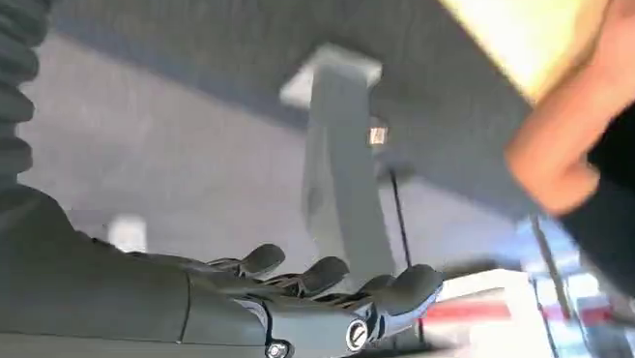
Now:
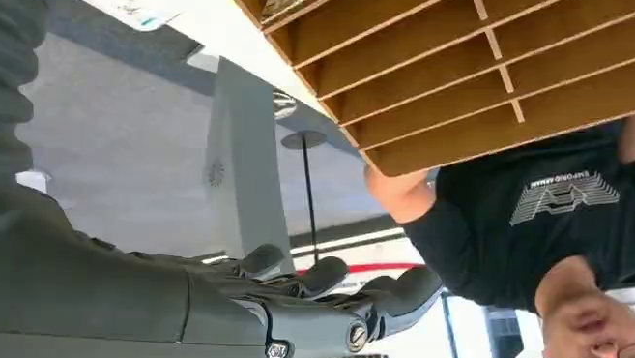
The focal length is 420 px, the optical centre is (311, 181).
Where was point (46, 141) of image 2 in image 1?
[148, 188]
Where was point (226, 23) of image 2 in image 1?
out of view
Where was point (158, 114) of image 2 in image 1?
[250, 153]
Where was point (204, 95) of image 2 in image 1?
[297, 131]
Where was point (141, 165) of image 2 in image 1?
[233, 210]
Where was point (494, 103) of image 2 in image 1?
out of view
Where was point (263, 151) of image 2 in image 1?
[363, 172]
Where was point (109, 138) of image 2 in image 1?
[204, 182]
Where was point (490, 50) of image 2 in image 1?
out of view
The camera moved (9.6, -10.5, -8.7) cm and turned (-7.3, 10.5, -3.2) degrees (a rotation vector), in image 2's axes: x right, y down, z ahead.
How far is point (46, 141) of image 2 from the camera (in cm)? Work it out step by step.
In image 1: (148, 188)
Lens distortion: small
Without the rotation = (148, 188) rotated by (7.3, -10.5, 3.2) degrees = (51, 120)
Shift in y = 120 − 141 = -21 px
Pixels from centre = 120 − 181 = -61 px
Depth = (focal length × move down − pixels from centre × move ahead) ÷ shift = (420 × (-10.5) − (-61) × (-8.7)) ÷ (-21) = (-4410 − 530.7) ÷ (-21) = -4940.7 ÷ (-21) = 235.3 cm
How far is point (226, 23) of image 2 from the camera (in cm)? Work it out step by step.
In image 1: out of view, so can't triangulate
Estimated depth ≈ 33.1 cm
